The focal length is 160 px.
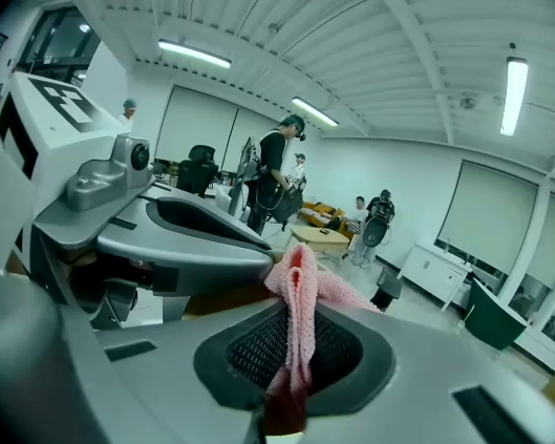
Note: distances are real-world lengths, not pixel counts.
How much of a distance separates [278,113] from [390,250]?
4530 millimetres

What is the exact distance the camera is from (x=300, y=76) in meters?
2.069

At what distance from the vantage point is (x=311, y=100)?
9.737 feet

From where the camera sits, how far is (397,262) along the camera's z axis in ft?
8.793

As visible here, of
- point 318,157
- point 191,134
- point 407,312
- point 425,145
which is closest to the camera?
point 407,312

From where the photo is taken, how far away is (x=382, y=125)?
2.727 metres

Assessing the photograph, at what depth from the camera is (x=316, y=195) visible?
4816 millimetres

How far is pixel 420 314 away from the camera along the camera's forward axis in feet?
4.775

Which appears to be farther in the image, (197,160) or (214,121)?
(214,121)

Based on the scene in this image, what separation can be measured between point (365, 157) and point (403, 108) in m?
1.663

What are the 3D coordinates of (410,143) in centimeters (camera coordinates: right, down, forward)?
(284.7, -173.5, 251.1)

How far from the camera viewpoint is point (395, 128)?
2604 millimetres

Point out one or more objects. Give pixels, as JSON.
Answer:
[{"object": "cloth", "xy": [297, 319]}, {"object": "bowl", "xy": [223, 298]}]

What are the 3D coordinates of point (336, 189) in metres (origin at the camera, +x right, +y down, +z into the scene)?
(1.635, -0.919, 4.186)

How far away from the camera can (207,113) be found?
3.439 metres

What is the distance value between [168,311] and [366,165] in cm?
430.4

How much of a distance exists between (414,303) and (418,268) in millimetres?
615

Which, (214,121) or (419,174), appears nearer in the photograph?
(419,174)
